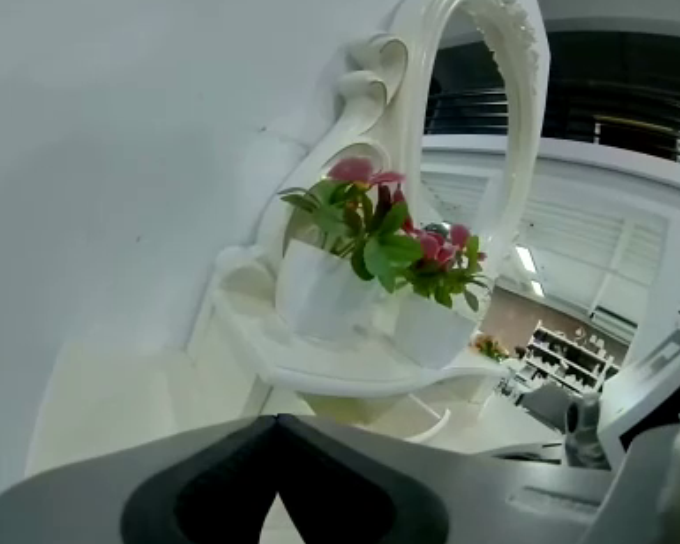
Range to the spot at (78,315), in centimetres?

16.3 centimetres.

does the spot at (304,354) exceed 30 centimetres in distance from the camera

No.

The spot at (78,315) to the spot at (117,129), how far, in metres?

Best guess: 0.167 metres.

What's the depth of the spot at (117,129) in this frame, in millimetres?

I'd say 152 millimetres.

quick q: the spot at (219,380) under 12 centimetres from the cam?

No.

